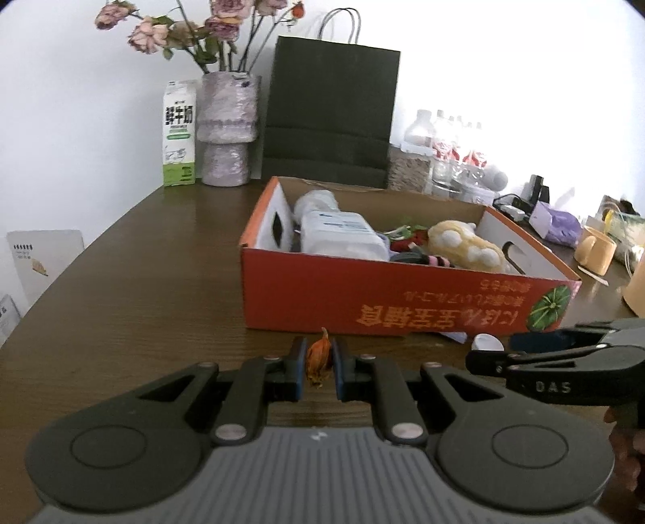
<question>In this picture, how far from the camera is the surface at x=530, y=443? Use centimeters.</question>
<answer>4.5</answer>
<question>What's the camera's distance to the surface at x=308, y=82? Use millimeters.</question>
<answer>514</answer>
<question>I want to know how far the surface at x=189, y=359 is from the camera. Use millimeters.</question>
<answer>200</answer>
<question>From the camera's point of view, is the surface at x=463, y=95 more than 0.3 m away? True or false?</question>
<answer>true</answer>
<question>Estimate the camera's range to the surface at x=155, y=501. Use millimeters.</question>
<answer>33</answer>
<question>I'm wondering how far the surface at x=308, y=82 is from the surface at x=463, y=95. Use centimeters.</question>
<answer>42.7</answer>
